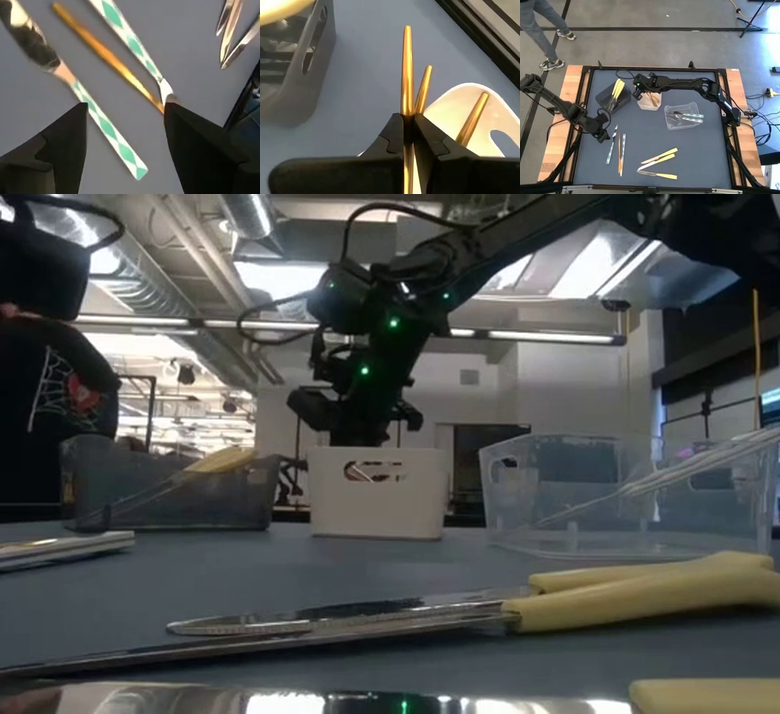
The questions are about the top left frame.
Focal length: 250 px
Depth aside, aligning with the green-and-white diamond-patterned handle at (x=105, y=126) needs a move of 8 mm left and 65 mm down.
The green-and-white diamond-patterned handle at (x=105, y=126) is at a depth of 215 mm.
